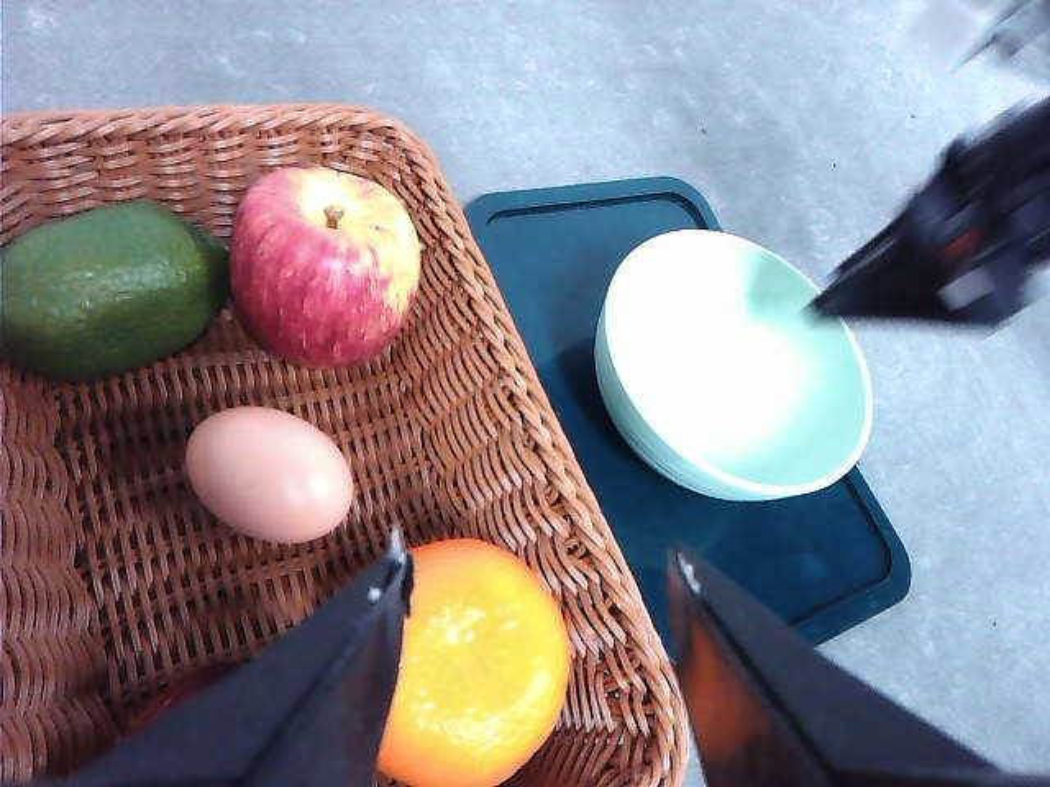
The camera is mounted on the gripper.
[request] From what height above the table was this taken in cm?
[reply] The camera is at 30.3 cm.
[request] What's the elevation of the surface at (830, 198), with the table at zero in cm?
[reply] It's 0.0 cm up.
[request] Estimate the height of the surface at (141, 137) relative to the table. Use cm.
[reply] Its height is 6.0 cm.
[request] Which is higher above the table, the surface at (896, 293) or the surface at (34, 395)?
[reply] It's the surface at (896, 293).
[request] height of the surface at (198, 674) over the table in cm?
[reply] It's 1.5 cm up.
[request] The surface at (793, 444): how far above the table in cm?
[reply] It's 3.3 cm up.
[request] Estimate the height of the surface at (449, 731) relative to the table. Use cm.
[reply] It's 6.6 cm up.
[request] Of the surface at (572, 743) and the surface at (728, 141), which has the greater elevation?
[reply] The surface at (572, 743) is higher.
